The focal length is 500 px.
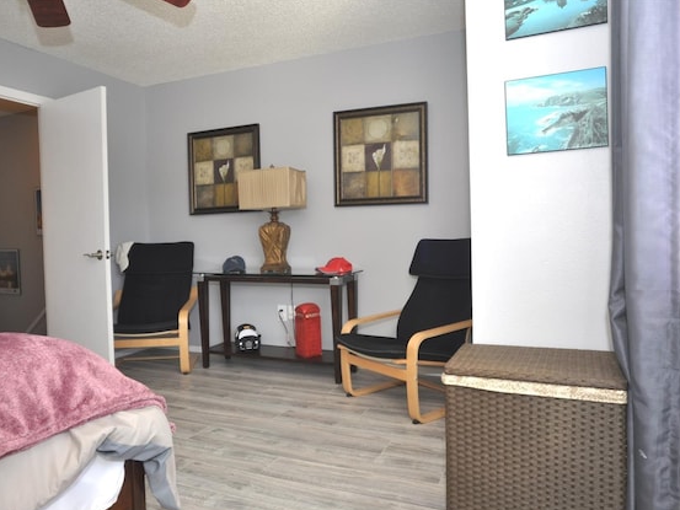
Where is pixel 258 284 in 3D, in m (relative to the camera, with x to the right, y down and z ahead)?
(-0.69, 0.25, 4.26)

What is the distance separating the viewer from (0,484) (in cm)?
118

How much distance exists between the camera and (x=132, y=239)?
4.59 meters

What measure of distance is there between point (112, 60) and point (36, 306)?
8.70 feet

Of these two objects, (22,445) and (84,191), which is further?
(84,191)

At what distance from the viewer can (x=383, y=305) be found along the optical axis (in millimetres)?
3817

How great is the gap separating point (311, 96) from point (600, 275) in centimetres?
293

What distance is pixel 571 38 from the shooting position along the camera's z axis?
1.66 meters

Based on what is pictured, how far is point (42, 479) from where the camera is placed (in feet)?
4.12

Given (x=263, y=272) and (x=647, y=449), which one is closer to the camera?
(x=647, y=449)

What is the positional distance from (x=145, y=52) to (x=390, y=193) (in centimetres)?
219

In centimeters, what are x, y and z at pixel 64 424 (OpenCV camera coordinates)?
(-72, 44, 131)

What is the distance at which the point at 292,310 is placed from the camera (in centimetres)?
412

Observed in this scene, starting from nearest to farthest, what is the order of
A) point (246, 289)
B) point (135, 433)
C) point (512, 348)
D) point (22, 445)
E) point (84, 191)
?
point (22, 445) → point (135, 433) → point (512, 348) → point (84, 191) → point (246, 289)

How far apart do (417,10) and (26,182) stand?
173 inches

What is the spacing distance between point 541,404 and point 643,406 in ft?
0.83

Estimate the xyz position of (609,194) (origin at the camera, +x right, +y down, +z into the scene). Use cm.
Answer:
(87, -20, 163)

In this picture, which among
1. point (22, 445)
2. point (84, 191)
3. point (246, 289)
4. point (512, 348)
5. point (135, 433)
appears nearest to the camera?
point (22, 445)

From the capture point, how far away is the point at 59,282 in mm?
3832

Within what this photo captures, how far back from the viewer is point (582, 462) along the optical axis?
1.39 m

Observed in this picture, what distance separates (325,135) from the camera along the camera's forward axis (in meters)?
3.98

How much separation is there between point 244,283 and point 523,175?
9.93 feet

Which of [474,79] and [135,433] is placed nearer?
[135,433]
